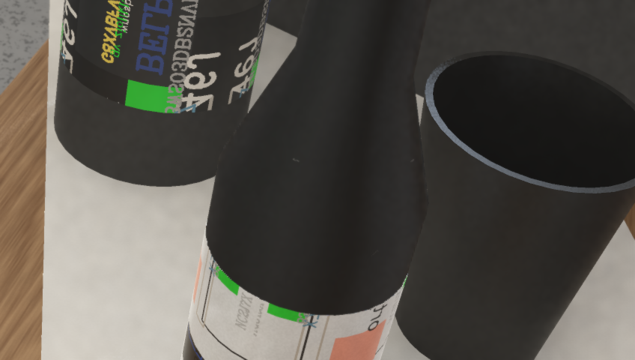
Q: distance between the spot at pixel (x=232, y=74) and the cup at (x=505, y=221) in cm? Answer in a sentence.
Answer: That's roughly 15.2 cm.
Which one is more distant from the lens: the spot at pixel (x=337, y=282) or the spot at pixel (x=511, y=358)? Answer in a sentence.
Answer: It would be the spot at pixel (x=511, y=358).
Give the depth of the spot at pixel (x=232, y=74) relative to the camera. [cm] Tell me briefly.
Answer: Estimated at 54.1 cm.
Which is the more distant of the spot at pixel (x=111, y=104) and the cup at (x=505, y=221)? Answer in a sentence.
Answer: The spot at pixel (x=111, y=104) is further.
